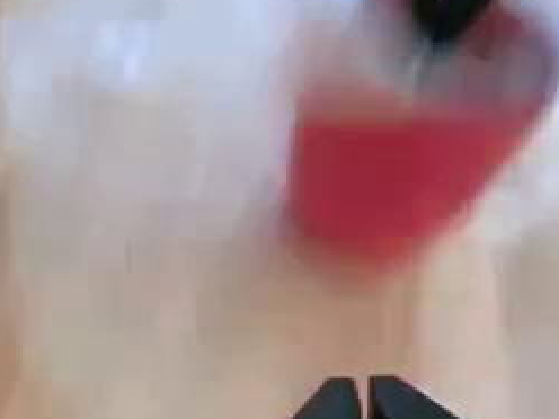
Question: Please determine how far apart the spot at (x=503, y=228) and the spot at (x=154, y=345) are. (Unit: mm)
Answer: around 165mm

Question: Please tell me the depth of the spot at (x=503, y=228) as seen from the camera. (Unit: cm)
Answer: around 32.1cm

